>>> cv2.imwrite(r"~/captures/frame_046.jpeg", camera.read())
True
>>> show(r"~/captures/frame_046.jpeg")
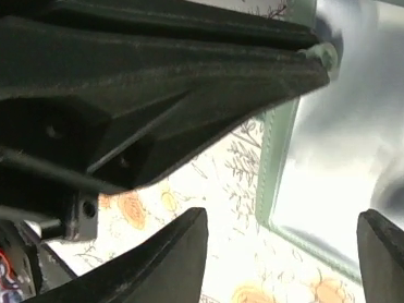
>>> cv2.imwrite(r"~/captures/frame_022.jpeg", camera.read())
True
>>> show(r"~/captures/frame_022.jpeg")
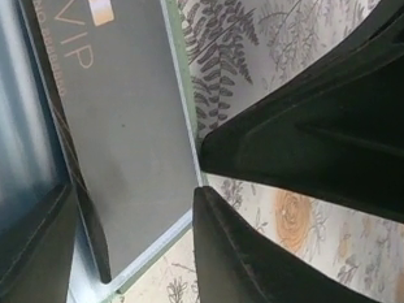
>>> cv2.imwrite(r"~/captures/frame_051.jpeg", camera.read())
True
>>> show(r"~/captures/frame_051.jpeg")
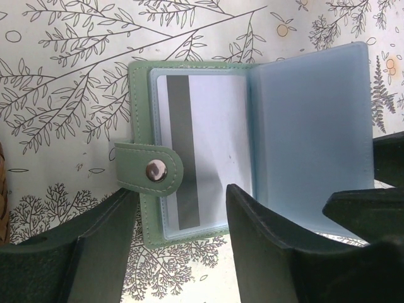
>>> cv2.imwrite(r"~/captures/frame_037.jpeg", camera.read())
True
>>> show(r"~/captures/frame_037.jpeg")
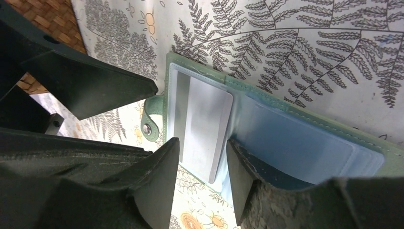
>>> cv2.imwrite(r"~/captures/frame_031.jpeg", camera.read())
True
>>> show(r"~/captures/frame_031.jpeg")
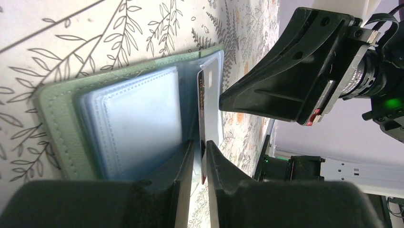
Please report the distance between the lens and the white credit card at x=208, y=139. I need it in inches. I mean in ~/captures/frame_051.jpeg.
6.1 inches

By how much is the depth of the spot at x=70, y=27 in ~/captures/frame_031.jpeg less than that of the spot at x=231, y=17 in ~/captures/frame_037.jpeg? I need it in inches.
1.9 inches

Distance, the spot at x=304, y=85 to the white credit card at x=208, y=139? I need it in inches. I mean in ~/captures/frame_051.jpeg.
2.3 inches

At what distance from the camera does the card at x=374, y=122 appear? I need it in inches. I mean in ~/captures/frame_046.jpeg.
5.7 inches

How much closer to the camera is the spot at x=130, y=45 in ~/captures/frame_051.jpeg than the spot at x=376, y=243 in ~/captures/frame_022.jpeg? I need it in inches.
10.2 inches

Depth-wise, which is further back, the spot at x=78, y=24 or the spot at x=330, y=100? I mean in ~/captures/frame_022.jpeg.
the spot at x=330, y=100

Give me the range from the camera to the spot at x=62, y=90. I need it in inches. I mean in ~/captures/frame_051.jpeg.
5.2 inches

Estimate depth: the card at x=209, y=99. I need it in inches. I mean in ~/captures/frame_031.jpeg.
6.2 inches

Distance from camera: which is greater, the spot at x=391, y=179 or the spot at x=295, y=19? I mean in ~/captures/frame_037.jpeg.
the spot at x=295, y=19

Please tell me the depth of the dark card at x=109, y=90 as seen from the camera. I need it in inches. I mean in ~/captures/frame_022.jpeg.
6.0 inches

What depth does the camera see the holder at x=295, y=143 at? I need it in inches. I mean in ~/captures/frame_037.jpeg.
4.5 inches

